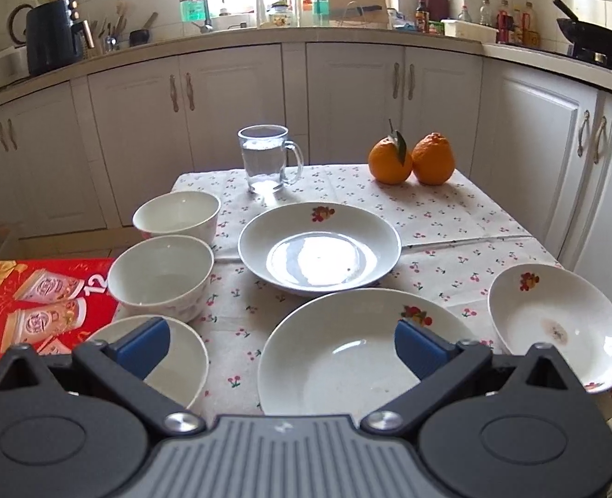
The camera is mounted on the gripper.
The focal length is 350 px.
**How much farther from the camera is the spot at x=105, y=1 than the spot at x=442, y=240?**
Roughly 71 cm

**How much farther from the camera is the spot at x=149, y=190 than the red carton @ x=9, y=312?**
Roughly 96 cm

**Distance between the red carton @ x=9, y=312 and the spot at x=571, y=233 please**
Roughly 138 cm

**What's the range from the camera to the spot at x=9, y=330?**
Roughly 32 cm

